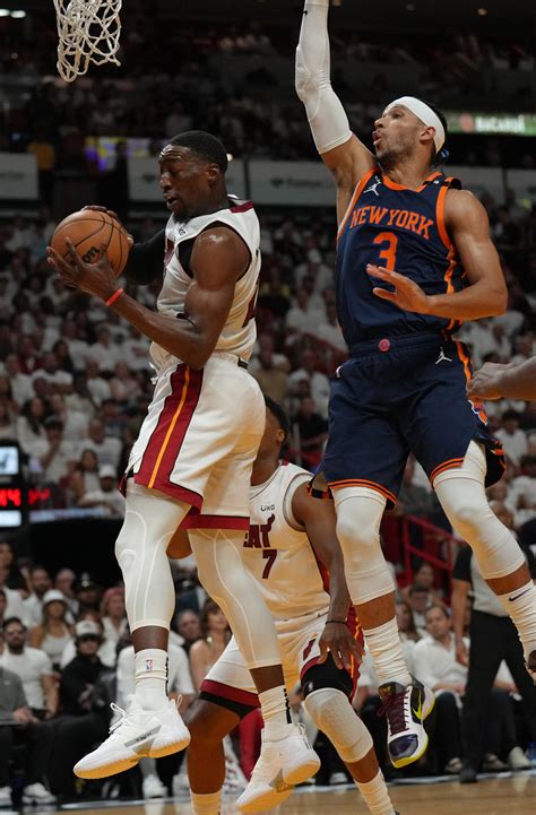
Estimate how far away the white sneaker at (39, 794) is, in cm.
1092.2
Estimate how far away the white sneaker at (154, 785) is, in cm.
1107.8
